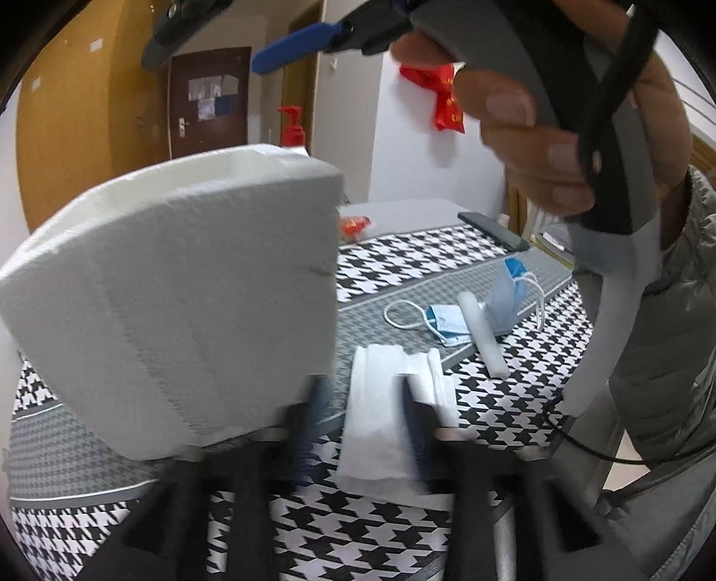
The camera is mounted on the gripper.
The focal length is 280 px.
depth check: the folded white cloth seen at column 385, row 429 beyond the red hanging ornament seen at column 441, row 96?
No.
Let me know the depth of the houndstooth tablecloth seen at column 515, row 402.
Around 207 millimetres.
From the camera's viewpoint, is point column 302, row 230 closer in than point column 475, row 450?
No.
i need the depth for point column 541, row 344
Roughly 267 millimetres from the viewpoint.
